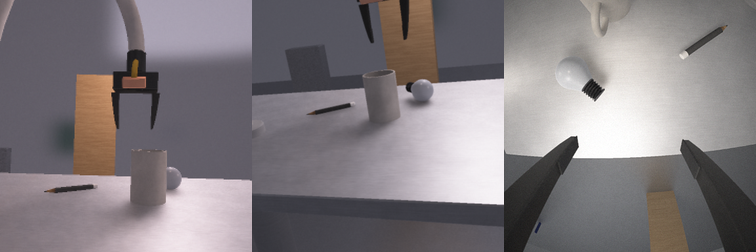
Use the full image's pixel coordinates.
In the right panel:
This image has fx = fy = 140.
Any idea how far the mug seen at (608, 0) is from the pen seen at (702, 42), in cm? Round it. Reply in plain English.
Roughly 16 cm.
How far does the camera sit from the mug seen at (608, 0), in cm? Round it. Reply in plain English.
Close to 11 cm.
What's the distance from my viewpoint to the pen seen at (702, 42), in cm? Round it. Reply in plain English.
Roughly 19 cm.
